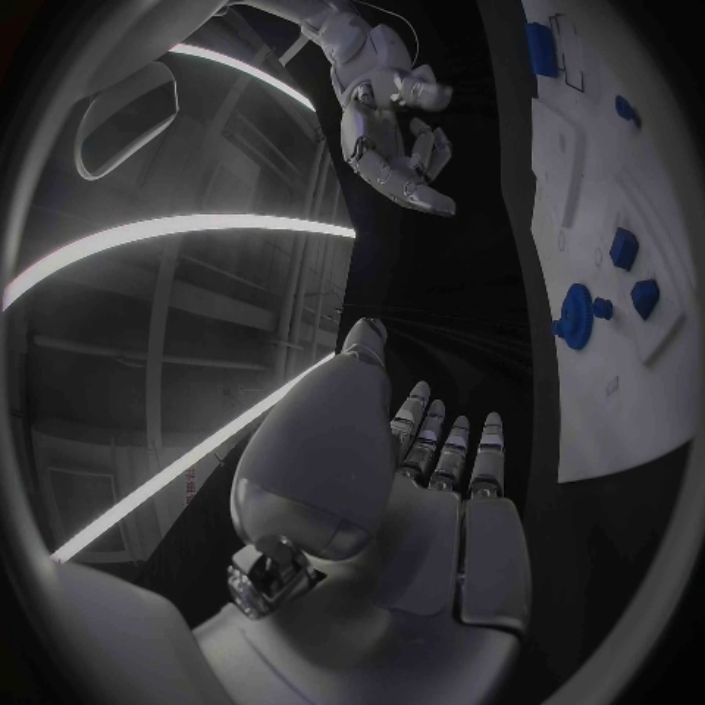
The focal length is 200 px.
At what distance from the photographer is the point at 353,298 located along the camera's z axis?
1544 mm

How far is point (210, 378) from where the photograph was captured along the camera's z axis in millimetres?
1798

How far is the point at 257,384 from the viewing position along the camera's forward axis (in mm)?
2208

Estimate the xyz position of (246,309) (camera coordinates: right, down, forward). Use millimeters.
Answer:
(-1105, -353, 1820)

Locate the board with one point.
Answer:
(646,221)

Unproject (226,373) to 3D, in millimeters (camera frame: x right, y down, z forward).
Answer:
(-1417, 184, 1929)

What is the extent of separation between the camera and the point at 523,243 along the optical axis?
0.343 metres

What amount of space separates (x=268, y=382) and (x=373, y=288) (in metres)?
1.622

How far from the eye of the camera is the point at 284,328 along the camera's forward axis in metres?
2.015

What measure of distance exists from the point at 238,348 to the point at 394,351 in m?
1.693

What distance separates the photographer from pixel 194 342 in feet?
5.254

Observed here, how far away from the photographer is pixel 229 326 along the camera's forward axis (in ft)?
6.124

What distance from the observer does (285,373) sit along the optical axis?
6.964 feet
